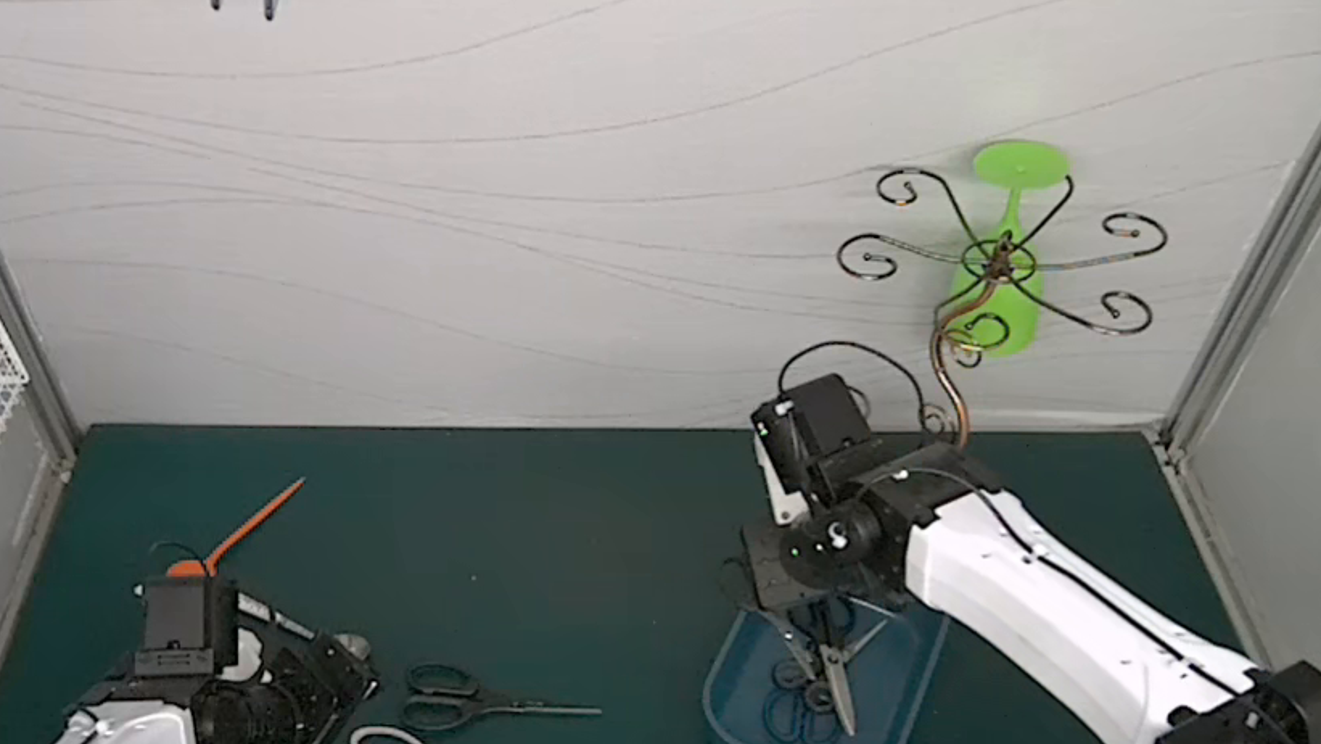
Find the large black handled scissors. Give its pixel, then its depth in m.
(441, 699), 1.030 m
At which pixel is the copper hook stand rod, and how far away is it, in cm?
(980, 311), 95.3 cm
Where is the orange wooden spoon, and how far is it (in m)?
(259, 519), 1.159 m
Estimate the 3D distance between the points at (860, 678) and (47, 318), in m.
0.847
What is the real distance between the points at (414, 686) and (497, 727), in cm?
8.5
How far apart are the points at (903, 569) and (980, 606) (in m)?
0.057
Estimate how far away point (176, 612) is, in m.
0.753
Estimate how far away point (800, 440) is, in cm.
73.6
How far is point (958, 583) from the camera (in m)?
0.629
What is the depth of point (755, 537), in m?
0.844
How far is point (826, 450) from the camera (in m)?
0.727
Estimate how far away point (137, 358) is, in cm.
118.7
